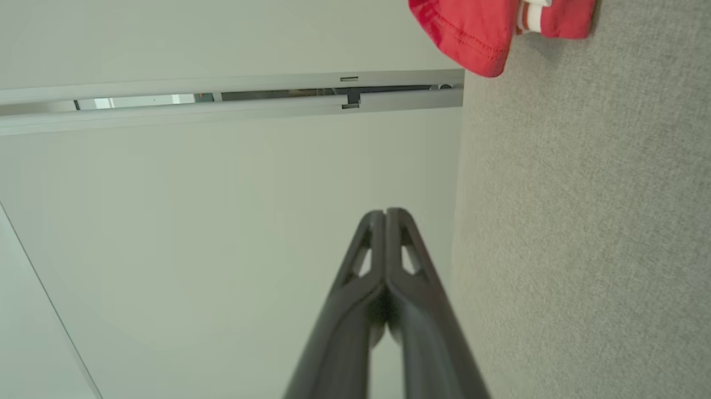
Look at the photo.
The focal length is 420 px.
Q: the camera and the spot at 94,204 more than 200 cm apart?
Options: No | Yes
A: No
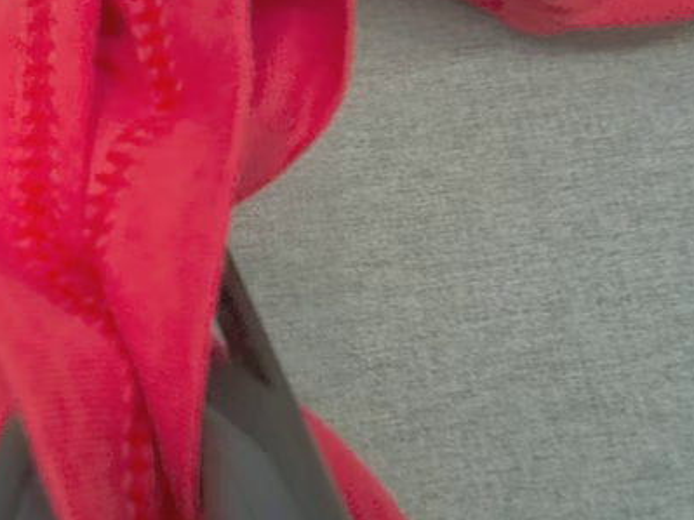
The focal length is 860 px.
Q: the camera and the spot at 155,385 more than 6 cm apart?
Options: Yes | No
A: Yes
